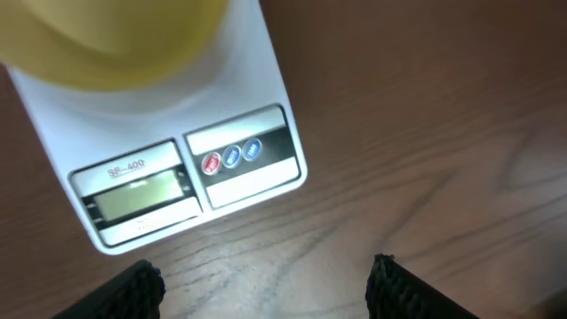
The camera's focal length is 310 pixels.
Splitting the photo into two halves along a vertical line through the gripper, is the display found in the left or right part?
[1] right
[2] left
[2]
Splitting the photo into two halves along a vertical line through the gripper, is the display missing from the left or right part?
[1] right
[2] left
[1]
